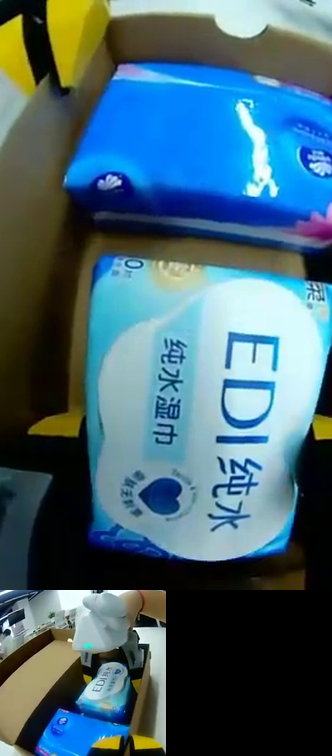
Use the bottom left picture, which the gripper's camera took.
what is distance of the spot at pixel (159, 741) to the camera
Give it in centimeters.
14.9
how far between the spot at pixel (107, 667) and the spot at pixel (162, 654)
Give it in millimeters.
237
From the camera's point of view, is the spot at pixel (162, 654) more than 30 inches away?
No
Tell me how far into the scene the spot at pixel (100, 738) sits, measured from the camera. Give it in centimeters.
14.1
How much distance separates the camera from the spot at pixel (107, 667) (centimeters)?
26.1
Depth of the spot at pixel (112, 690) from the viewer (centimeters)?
20.2
